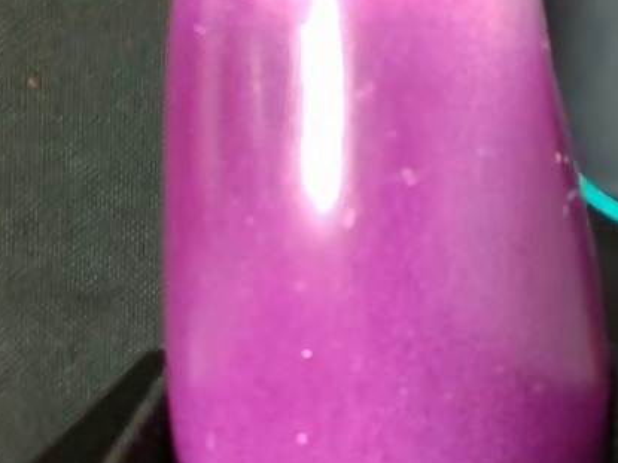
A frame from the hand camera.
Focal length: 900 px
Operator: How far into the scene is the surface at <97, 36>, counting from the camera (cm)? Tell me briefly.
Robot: The z-distance from the camera to the surface at <97, 36> is 26.0 cm.
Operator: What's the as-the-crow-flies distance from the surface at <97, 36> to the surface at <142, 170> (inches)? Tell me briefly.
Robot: The distance from the surface at <97, 36> to the surface at <142, 170> is 1.6 in.
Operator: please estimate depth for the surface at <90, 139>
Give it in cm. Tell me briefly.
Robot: Measured from the camera, the surface at <90, 139> is 26.6 cm away.
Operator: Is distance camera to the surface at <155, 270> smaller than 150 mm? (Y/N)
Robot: N
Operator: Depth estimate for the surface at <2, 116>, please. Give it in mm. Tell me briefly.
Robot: The z-distance from the camera to the surface at <2, 116> is 263 mm.
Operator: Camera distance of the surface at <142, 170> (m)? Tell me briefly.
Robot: Seen from the camera, the surface at <142, 170> lies at a depth of 0.269 m.
